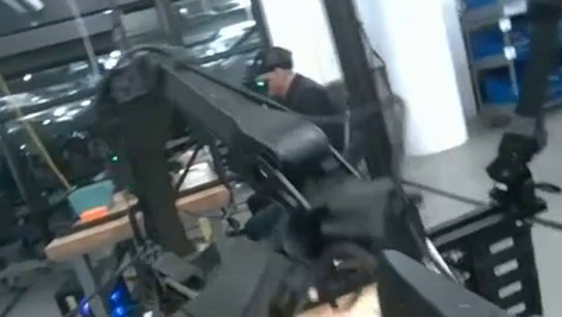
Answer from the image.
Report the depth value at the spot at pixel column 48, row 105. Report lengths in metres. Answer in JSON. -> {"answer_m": 4.21}
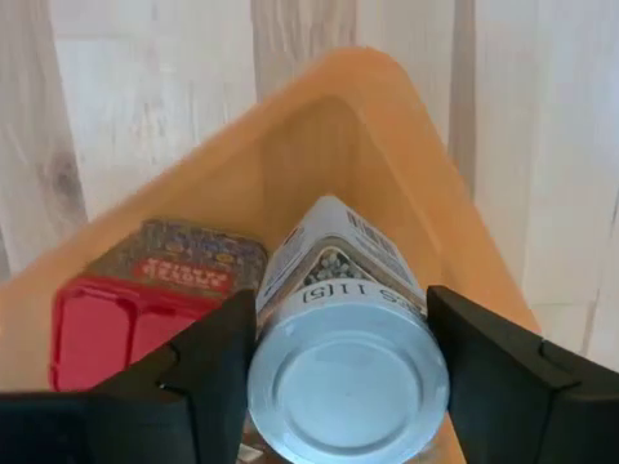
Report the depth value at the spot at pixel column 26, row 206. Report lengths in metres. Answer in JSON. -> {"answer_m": 0.20}
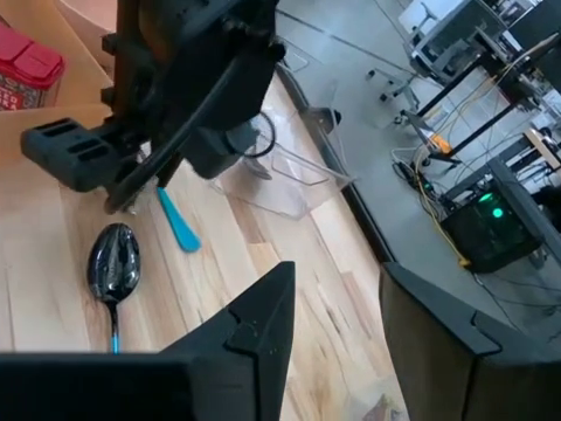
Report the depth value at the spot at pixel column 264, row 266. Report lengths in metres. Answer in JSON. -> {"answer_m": 0.44}
